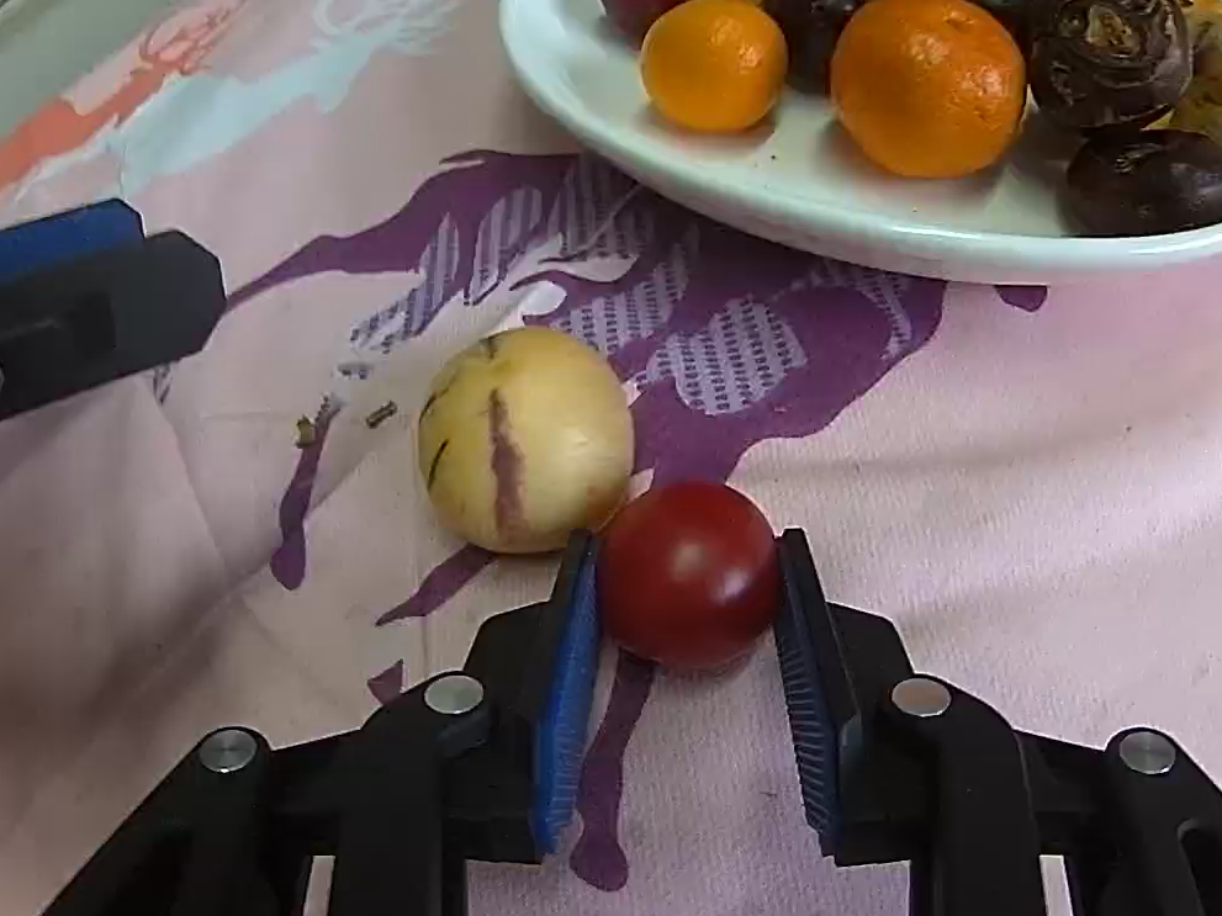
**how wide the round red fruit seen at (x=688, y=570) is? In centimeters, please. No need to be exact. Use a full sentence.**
The round red fruit seen at (x=688, y=570) measures 3 cm across.

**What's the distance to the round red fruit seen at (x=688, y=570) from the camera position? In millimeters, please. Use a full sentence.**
Looking through the camera, the round red fruit seen at (x=688, y=570) is about 107 mm away.

